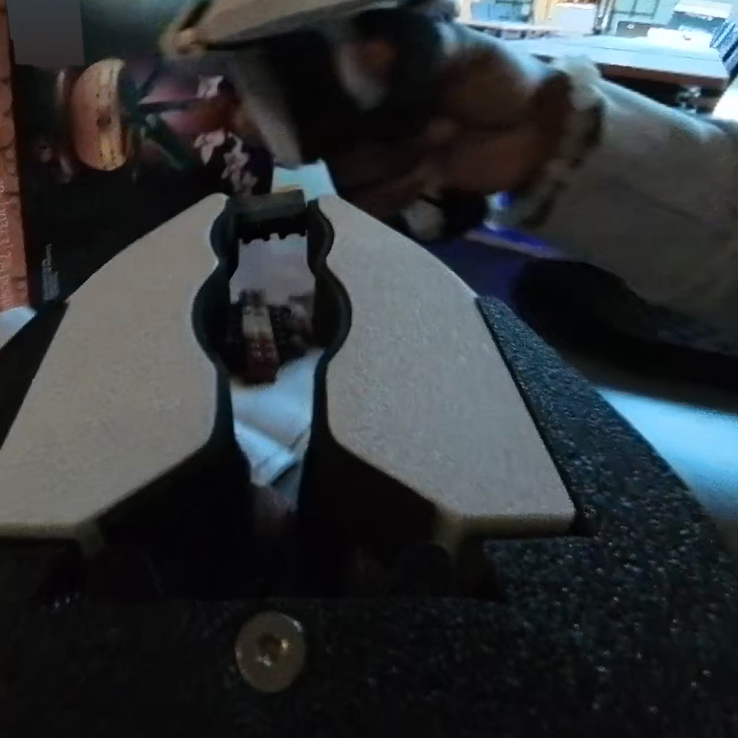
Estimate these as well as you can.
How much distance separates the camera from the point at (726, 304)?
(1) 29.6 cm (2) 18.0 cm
1
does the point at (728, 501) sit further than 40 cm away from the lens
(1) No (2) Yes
1
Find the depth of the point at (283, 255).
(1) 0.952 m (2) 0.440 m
2
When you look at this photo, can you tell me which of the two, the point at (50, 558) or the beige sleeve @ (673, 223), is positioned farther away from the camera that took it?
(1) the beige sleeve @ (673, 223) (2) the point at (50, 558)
1
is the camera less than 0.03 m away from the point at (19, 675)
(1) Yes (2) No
2
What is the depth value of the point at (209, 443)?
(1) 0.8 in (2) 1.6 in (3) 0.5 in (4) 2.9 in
4
